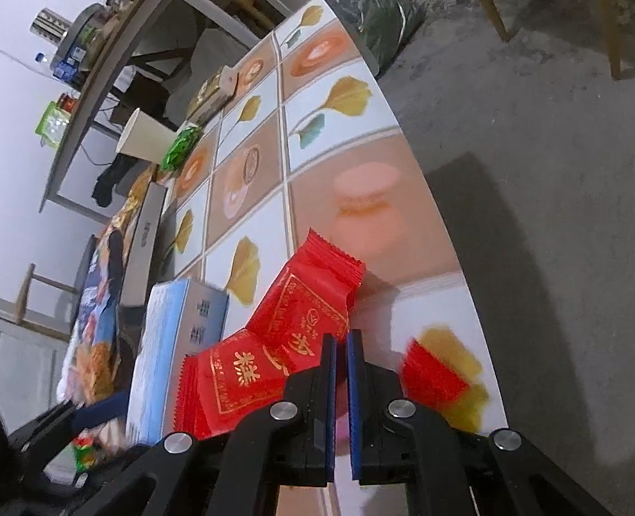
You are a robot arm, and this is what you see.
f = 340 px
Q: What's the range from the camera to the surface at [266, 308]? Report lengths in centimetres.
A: 15.0 cm.
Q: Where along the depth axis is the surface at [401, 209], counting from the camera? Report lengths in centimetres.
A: 16.2 cm.
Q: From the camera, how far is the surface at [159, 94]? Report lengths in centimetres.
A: 179.8 cm.
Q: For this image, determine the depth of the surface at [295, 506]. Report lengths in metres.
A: 0.126 m.
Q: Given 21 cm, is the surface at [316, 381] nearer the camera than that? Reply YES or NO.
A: YES.
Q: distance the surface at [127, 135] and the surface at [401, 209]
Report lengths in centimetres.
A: 48.4 cm.
